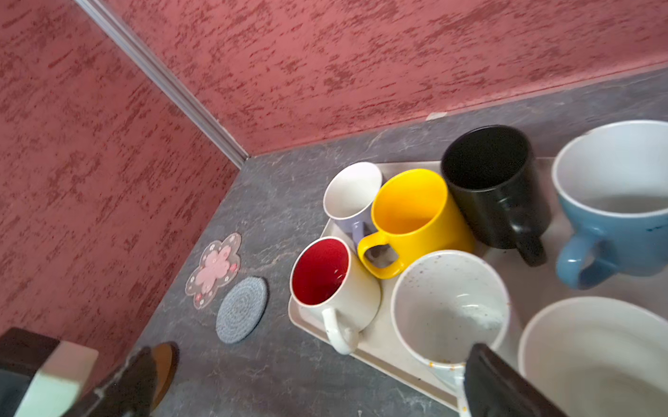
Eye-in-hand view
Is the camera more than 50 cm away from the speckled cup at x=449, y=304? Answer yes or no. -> No.
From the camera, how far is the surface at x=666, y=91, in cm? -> 36.9 cm.
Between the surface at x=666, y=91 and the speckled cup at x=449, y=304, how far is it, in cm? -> 31.9 cm.
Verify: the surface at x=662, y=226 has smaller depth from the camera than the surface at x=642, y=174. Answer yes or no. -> Yes.
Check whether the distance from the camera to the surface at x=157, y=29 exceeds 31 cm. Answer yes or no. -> Yes.
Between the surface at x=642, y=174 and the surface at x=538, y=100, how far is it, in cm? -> 21.4 cm.
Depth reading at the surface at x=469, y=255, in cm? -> 27.4 cm.
